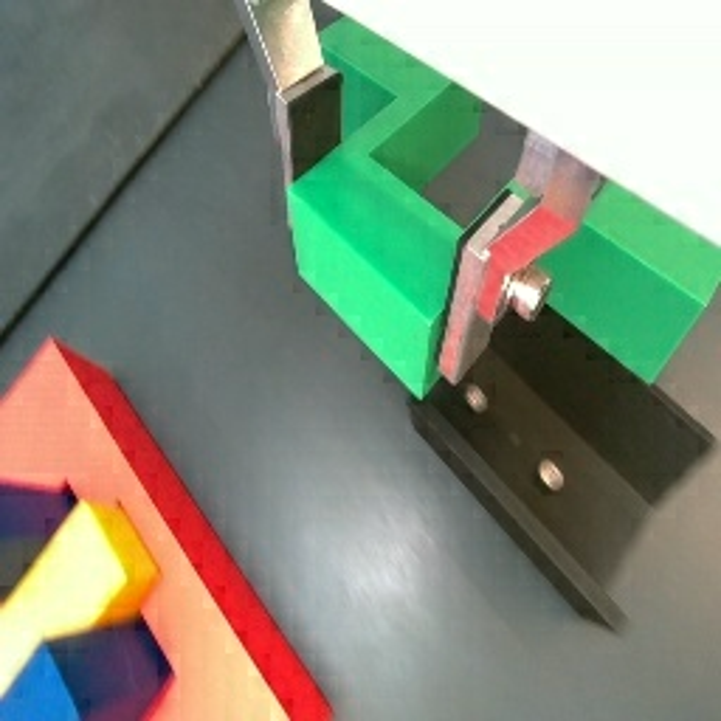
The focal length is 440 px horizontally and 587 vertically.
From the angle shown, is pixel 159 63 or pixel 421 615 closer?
pixel 421 615

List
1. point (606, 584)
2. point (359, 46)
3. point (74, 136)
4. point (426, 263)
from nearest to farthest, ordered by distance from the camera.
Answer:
point (426, 263)
point (359, 46)
point (606, 584)
point (74, 136)

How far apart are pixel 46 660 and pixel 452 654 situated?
187 millimetres

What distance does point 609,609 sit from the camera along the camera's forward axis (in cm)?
18.7

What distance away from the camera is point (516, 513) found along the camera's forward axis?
20.3 centimetres

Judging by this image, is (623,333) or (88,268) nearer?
(623,333)

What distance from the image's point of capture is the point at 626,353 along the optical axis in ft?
0.51

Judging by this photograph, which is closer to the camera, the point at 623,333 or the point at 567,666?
the point at 623,333

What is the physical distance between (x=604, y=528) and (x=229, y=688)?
19.9 cm

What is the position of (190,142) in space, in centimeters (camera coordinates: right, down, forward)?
(-13.2, -13.5, 35.7)

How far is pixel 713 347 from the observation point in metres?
0.25

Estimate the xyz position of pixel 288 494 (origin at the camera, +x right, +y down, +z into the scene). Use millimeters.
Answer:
(-39, 61, 274)

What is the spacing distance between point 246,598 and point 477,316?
191 mm

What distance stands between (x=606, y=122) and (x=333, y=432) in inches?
9.00

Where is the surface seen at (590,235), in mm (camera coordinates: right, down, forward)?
(79, -32, 146)

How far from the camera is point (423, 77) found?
185 millimetres

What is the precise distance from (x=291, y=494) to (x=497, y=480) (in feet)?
0.41

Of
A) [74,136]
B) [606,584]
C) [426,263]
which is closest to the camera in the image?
[426,263]

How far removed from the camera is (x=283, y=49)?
141mm

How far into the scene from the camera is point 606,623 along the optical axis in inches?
7.42

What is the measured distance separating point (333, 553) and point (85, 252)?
0.27 metres

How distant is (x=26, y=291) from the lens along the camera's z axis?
0.34 m

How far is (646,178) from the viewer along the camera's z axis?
6.2cm
